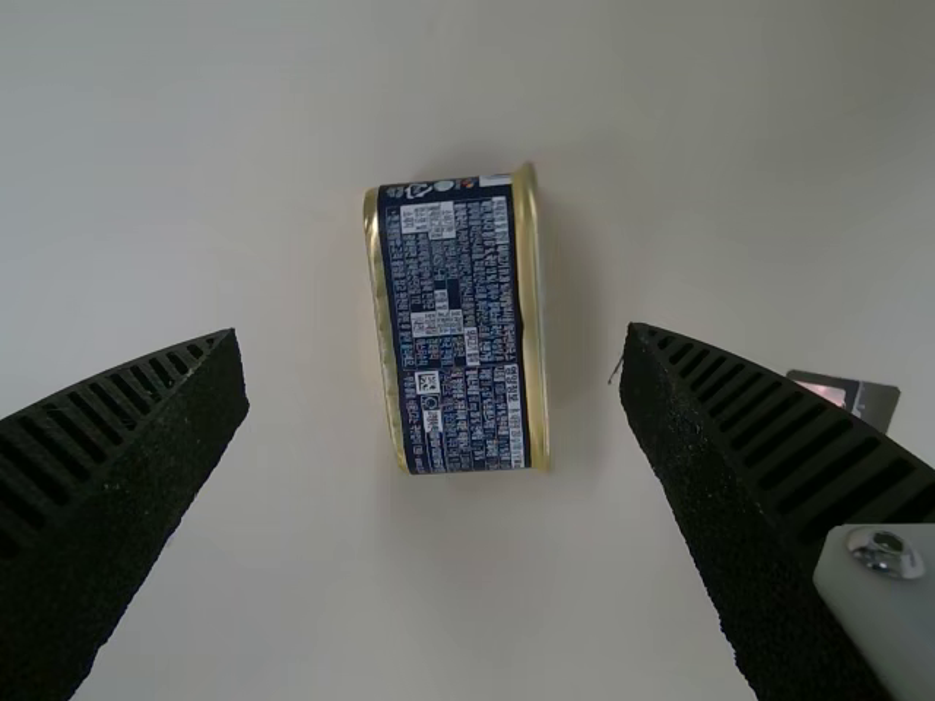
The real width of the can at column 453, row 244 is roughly 4.9 cm.
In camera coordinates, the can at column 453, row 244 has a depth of 16.5 cm.
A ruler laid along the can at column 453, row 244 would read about 8.9 cm.
